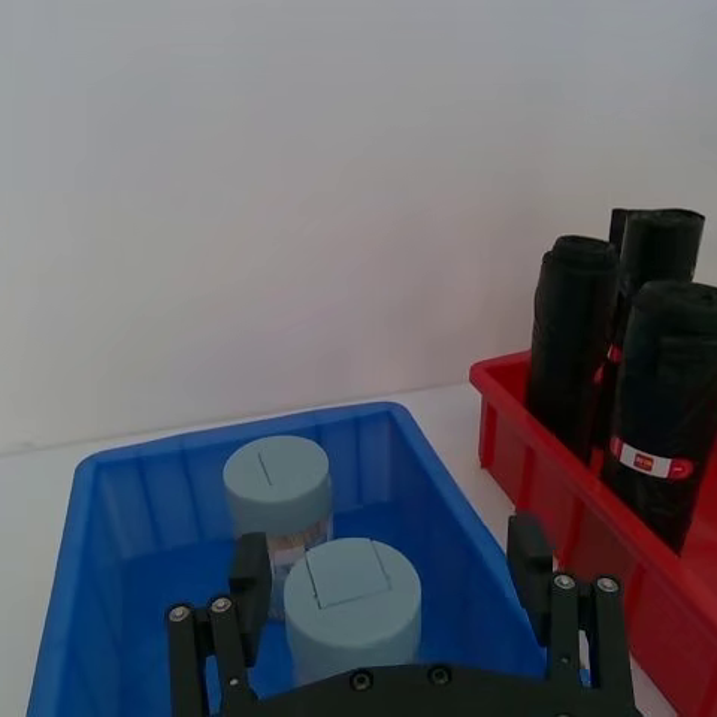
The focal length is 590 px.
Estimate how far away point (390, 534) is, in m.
0.332
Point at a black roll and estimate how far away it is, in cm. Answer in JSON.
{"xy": [687, 329], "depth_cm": 21.9}
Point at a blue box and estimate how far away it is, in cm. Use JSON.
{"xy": [147, 534], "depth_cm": 31.2}
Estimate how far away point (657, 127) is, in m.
0.452
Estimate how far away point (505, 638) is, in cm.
21.9
